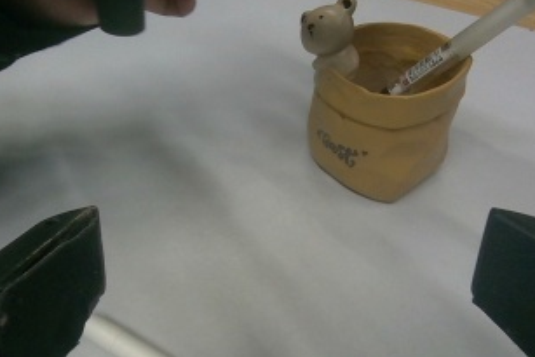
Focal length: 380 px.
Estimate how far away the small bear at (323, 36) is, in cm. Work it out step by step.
Real size ≈ 2.5 cm
Edges: (302, 37), (352, 36)
Size in the image = sqrt((352 - 302)^2 + (37 - 36)^2) = 50 px
Depth = focal length * real size / size in the image = 380 * 2.5 / 50 = 19.0 cm
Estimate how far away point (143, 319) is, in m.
0.20
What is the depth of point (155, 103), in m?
0.34
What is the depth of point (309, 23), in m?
0.19
